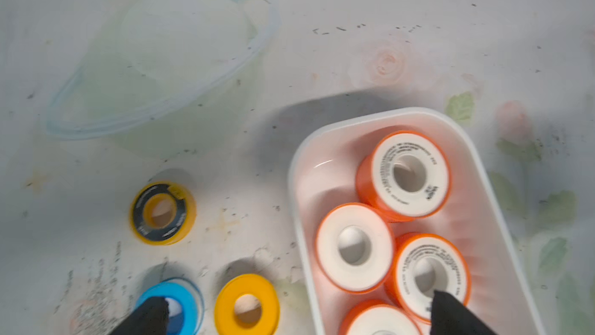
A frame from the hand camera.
Relative to the blue spool seen at (176, 289), tell me if the orange spool seen at (404, 175) is right or left in the image.
right

Direction in the image for moving the orange spool seen at (404, 175) to the blue spool seen at (176, 289)? Answer up or down.
down

Picture the gripper moving 5.5 cm forward the way it points: would its fingertips end up past the blue spool seen at (176, 289)? Reply YES or NO.
NO

